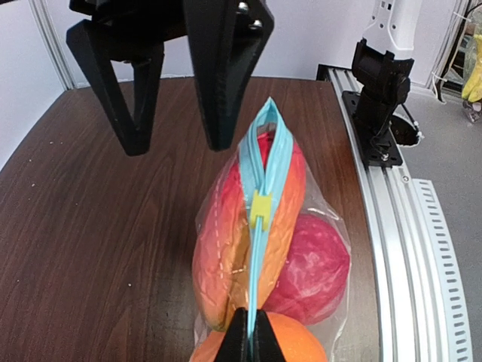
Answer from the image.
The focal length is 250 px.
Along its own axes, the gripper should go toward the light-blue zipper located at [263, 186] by 6mm right and 42mm up.
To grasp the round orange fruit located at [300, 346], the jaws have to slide right.
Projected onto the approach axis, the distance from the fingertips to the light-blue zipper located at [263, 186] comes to 38mm.
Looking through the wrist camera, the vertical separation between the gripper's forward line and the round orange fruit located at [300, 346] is 10mm down.
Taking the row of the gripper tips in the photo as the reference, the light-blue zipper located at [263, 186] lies above it.
